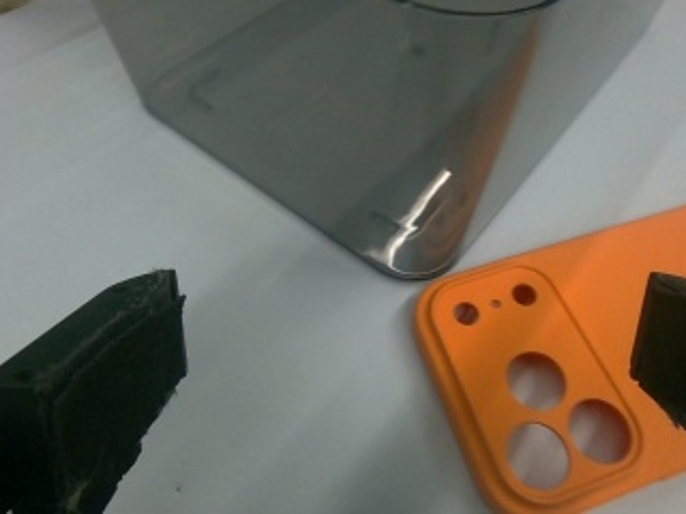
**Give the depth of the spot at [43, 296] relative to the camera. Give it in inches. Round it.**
The camera is 7 inches from the spot at [43, 296].

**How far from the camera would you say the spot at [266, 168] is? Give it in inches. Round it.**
The spot at [266, 168] sits about 7 inches away.

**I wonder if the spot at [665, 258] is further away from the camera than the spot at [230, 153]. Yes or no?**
No.

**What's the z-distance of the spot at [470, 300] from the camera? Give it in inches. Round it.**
I'd estimate 6 inches.

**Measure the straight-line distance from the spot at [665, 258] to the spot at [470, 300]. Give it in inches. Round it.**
The distance is about 3 inches.

